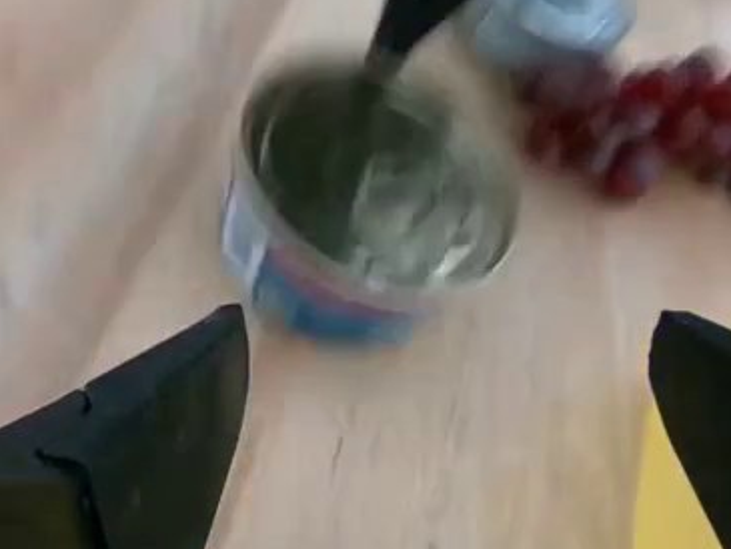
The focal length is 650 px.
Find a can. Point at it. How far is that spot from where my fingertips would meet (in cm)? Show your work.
Where the fingertips would meet: at (447, 332), depth ≈ 10.9 cm
Can: at (337, 119), depth ≈ 18.3 cm
Ahead = object depth - fingertip depth = 18.3 - 10.9 = 7.4 cm
Right of the fingertips ≈ -2.4 cm
Down from the fingertips ≈ -4.8 cm
Distance = sqrt(ahead^2 + right^2 + down^2) = sqrt(7.4^2 + (-2.4)^2 + (-4.8)^2) = 9.1 cm
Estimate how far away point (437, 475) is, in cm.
18.8
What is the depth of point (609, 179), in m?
0.270
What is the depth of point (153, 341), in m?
0.176
